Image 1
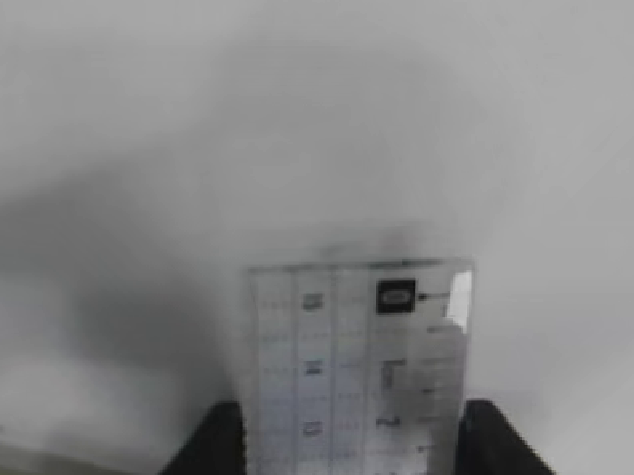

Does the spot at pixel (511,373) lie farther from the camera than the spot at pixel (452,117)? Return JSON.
{"estimate": true}
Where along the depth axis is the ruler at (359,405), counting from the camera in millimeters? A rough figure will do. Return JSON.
{"estimate_mm": 115}
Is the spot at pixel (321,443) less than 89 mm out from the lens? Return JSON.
{"estimate": false}
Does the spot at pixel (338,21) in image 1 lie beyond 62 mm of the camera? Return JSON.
{"estimate": true}
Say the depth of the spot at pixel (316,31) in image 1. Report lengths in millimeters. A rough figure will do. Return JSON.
{"estimate_mm": 92}
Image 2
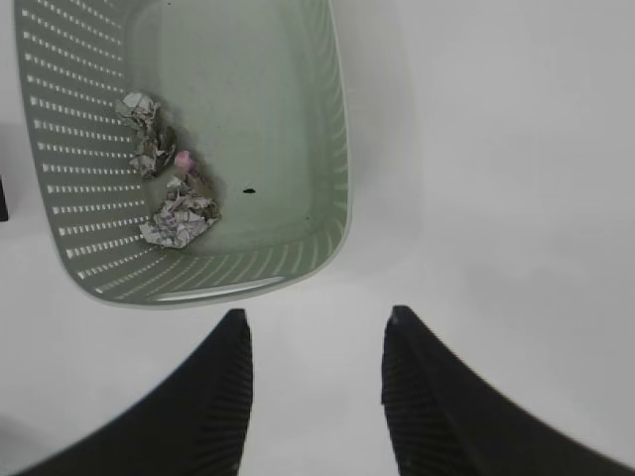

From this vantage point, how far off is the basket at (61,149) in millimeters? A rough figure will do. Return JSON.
{"estimate_mm": 264}
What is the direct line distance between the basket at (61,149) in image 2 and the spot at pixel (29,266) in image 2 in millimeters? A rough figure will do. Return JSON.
{"estimate_mm": 125}
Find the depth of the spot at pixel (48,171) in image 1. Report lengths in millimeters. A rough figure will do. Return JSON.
{"estimate_mm": 97}
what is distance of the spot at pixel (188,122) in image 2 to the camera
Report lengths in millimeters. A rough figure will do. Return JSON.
{"estimate_mm": 328}
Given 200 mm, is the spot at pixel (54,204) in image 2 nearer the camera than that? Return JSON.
{"estimate": false}
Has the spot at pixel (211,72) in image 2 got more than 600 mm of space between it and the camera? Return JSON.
{"estimate": false}
